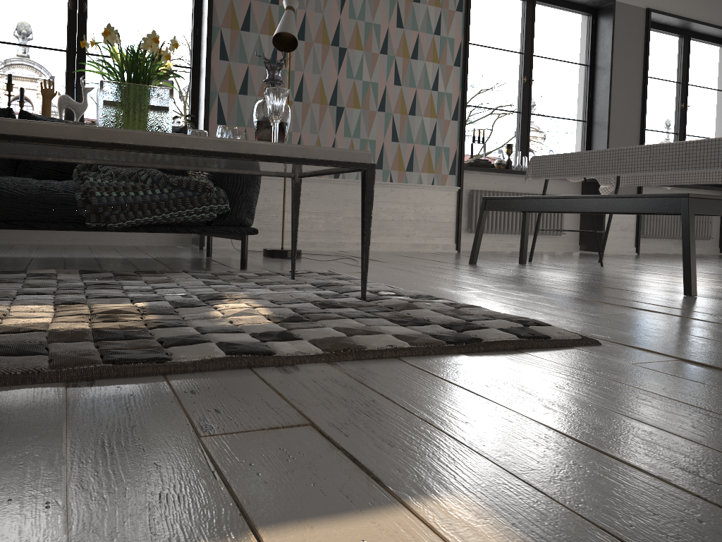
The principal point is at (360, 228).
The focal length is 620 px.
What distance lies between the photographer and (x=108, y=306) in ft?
5.56

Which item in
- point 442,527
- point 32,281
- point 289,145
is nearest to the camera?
point 442,527

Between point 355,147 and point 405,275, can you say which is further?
point 355,147

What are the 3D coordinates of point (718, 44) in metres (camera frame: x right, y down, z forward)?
(4.29, -2.20, 7.47)

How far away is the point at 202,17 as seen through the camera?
480cm

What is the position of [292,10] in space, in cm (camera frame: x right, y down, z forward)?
(-44, -140, 403)

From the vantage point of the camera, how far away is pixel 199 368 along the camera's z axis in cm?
113

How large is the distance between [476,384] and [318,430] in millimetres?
372

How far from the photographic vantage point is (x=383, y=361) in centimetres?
128

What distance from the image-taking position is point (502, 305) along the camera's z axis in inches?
86.6

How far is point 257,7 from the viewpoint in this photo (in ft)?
15.9

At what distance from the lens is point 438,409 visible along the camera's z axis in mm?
968

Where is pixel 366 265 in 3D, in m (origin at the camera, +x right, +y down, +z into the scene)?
(0.02, 0.12, 2.03)

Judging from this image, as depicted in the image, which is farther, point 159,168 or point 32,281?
point 159,168

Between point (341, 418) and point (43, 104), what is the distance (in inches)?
164

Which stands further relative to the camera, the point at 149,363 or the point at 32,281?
the point at 32,281

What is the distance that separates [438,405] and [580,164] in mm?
3510

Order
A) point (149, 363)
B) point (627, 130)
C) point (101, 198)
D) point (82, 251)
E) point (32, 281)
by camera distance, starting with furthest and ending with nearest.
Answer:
1. point (627, 130)
2. point (82, 251)
3. point (101, 198)
4. point (32, 281)
5. point (149, 363)

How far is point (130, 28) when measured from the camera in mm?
33302

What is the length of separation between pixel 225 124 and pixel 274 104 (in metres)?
2.69

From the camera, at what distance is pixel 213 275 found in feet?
8.76

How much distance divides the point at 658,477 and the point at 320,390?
1.71 ft

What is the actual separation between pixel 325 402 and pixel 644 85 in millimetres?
6689
